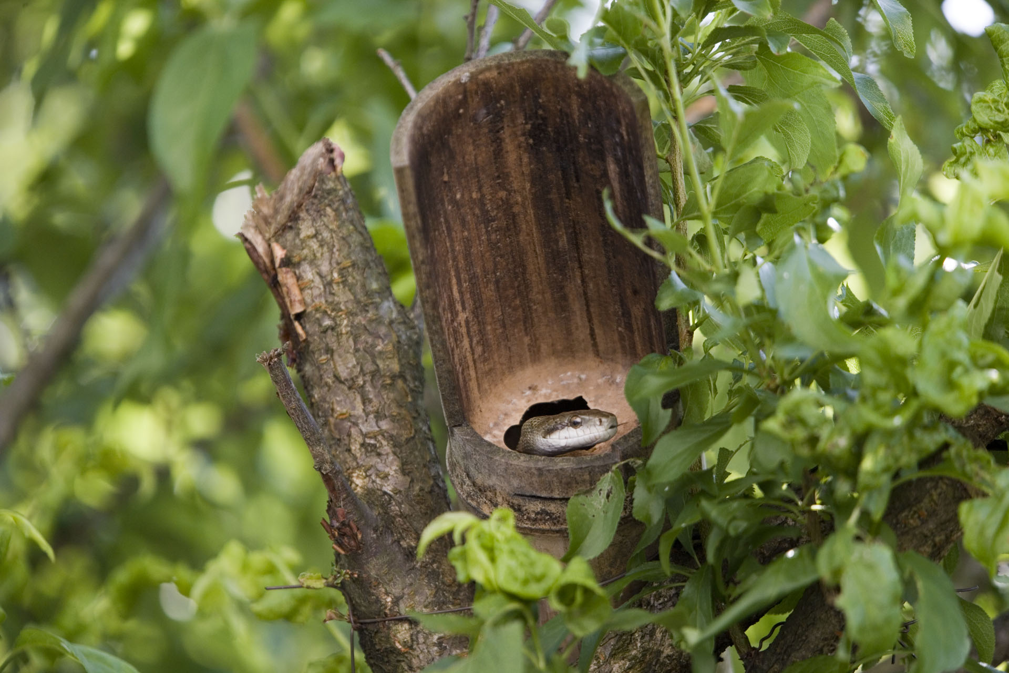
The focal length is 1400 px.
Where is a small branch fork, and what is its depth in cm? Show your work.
Pixel: (317, 445)
Opposite edges: (266, 352), (359, 542)
Span in pixels = √((359 − 266)² + (542 − 352)²) = 212 px
Actual span ≈ 6.9 cm
Distance = focal length × actual span ÷ span in pixels = 1400 × 6.9 ÷ 212 = 45.6 cm
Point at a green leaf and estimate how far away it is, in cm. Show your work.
Pixel: (198, 99)
Opposite edges: (167, 175), (228, 28)
Span in pixels = √((228 − 167)² + (175 − 28)²) = 159 px
Actual span ≈ 6.9 cm
Distance = focal length × actual span ÷ span in pixels = 1400 × 6.9 ÷ 159 = 60.8 cm
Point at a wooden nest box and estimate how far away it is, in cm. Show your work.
Pixel: (529, 265)
Opposite edges: (525, 51), (541, 548)
Span in pixels = √((541 − 525)² + (548 − 51)²) = 497 px
Actual span ≈ 17.2 cm
Distance = focal length × actual span ÷ span in pixels = 1400 × 17.2 ÷ 497 = 48.5 cm
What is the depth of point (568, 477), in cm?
42.8
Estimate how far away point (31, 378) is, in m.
0.82
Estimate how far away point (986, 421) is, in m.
0.40
